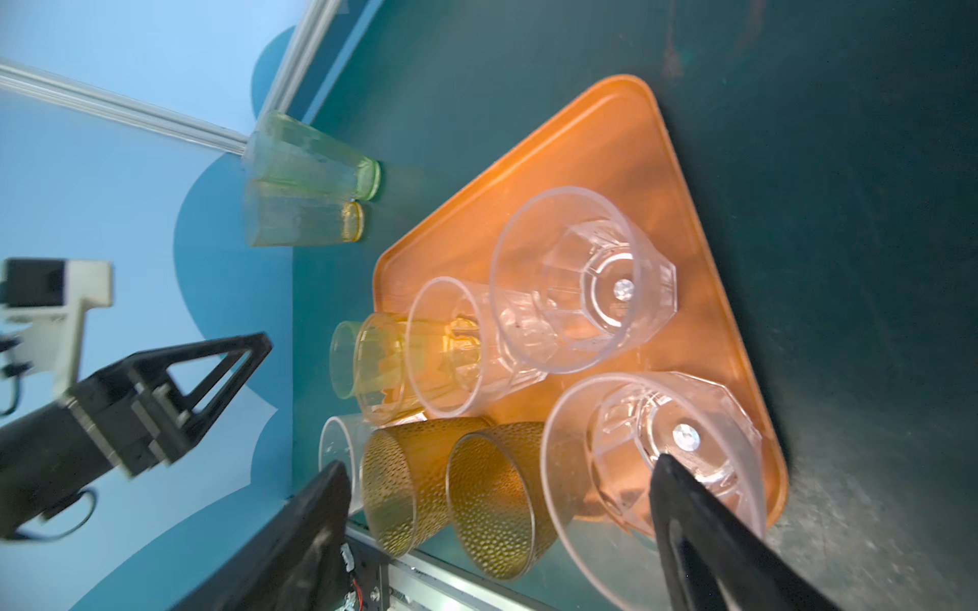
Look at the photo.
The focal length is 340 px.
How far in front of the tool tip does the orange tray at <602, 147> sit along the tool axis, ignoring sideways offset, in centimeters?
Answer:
20.7 cm
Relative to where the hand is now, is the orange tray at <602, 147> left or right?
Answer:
Right
